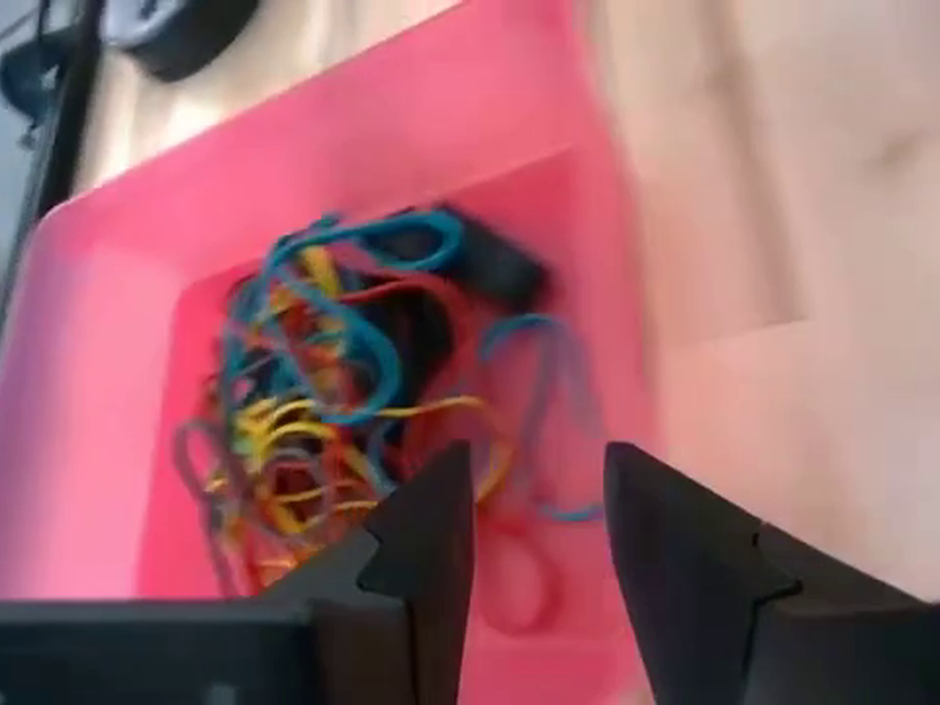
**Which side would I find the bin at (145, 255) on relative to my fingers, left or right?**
Left for the bin at (145, 255).

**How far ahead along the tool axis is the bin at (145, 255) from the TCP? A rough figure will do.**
201 millimetres or so.

